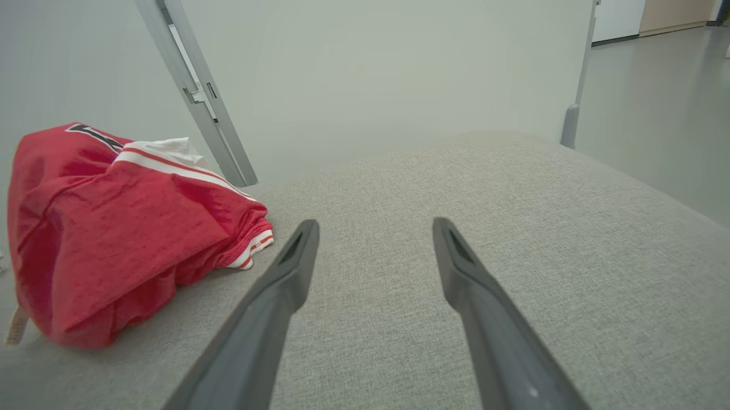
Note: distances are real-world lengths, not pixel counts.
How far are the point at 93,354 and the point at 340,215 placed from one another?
0.241 meters

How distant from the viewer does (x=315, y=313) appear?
21.4cm

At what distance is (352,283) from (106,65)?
2.444ft

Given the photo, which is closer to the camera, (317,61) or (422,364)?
(422,364)

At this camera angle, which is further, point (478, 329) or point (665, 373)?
point (665, 373)

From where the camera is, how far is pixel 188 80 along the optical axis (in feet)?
2.048

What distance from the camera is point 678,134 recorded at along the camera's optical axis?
112.8cm

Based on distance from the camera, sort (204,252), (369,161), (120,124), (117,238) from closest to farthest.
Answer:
(117,238) → (204,252) → (369,161) → (120,124)

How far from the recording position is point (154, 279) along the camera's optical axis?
0.701 ft

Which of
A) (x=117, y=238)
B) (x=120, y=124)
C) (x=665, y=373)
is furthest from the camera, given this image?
(x=120, y=124)

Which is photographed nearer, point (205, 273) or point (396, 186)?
point (205, 273)

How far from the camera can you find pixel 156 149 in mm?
221

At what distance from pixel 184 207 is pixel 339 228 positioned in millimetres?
140

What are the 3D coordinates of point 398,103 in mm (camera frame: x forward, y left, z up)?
(728, -88, 262)

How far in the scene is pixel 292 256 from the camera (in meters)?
0.091

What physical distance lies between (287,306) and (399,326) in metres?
0.138

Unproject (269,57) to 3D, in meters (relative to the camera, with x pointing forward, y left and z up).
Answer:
(0.626, 0.215, 0.331)

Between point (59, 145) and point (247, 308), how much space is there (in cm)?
23.8

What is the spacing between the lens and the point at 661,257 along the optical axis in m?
0.207

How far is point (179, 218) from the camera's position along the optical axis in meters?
0.218

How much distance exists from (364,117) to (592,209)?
0.564 meters

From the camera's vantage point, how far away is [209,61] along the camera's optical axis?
2.004 feet

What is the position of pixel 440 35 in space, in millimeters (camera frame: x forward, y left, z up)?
(666, -181, 406)
